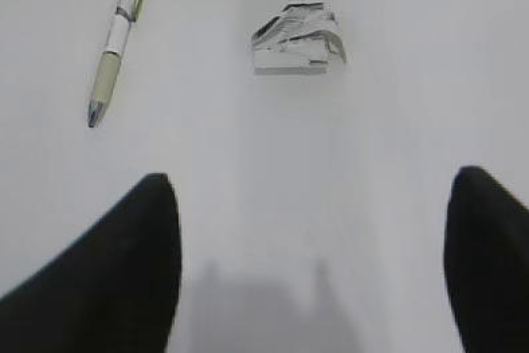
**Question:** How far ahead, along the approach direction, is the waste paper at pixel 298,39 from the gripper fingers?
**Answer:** 29.9 centimeters more.

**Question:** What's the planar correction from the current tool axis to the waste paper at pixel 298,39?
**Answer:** Move 0.7 centimeters left and 7.8 centimeters down.

